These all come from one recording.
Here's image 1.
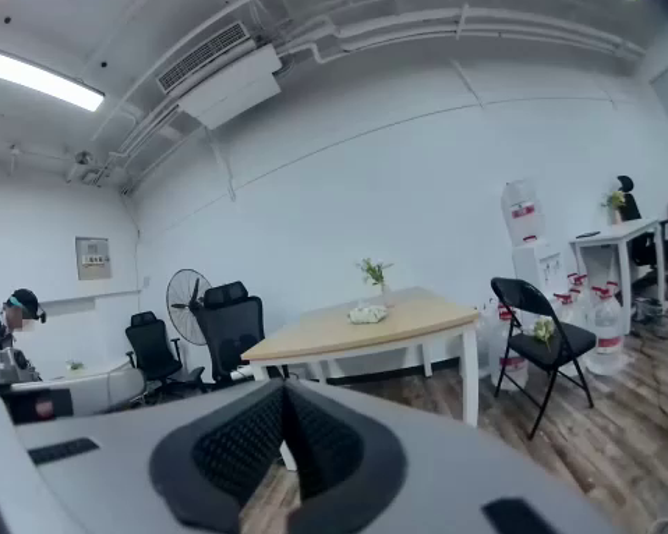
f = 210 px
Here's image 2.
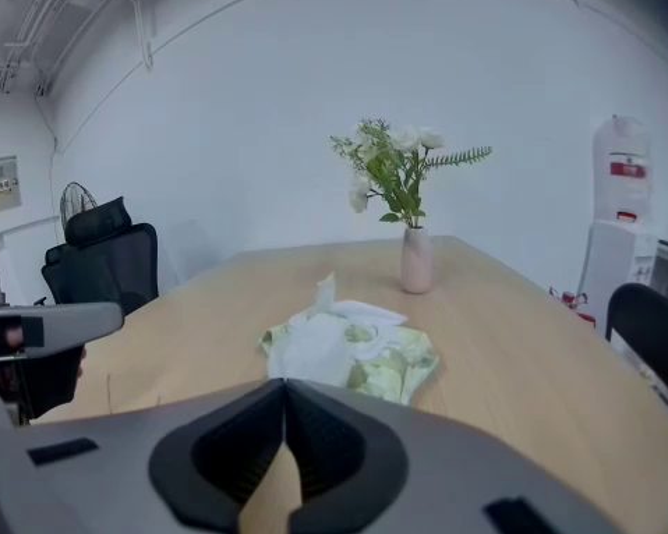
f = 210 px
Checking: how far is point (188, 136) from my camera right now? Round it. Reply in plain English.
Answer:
Approximately 3 ft.
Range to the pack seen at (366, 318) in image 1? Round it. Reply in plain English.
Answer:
Looks like 3 ft.
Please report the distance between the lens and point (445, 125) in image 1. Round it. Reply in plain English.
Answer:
The camera is 5 ft from point (445, 125) in image 1.
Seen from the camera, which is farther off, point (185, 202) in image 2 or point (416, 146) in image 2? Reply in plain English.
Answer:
Point (185, 202) in image 2, I'd say.
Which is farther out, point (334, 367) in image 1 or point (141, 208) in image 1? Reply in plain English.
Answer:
point (141, 208) in image 1
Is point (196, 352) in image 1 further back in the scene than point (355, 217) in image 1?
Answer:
Yes.
